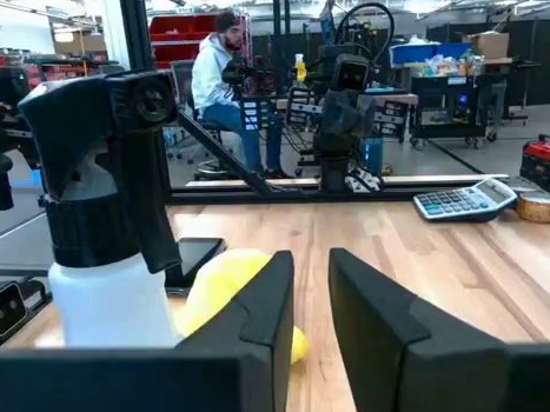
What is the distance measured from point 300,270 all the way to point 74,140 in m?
0.354

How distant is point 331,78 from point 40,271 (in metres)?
2.296

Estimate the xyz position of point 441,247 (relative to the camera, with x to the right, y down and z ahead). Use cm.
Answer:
(24.1, 6.1, 54.7)

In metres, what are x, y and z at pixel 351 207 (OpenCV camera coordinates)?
(0.145, 0.003, 0.722)

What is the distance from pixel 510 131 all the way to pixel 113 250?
574.7 cm

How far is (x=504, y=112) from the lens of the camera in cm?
483.3

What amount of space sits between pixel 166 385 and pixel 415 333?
0.142ft

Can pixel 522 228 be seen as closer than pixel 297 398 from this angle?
No

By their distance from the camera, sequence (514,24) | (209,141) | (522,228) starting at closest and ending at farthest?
(522,228), (209,141), (514,24)

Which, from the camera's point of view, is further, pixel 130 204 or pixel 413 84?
pixel 413 84

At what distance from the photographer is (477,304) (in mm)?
413

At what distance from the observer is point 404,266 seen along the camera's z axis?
1.644 feet

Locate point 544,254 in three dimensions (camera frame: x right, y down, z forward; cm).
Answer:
(36.6, 6.6, 50.8)

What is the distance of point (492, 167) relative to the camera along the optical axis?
3.322 metres

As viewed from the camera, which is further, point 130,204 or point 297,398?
point 297,398

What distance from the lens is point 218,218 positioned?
71.2 centimetres

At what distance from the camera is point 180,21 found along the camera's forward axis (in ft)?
12.327

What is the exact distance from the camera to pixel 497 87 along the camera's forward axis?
4450mm

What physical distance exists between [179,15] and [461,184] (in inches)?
146.17

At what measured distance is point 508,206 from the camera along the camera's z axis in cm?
61.5

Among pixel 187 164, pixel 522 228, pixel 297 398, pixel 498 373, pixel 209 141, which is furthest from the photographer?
pixel 187 164

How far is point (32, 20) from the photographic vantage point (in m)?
4.595
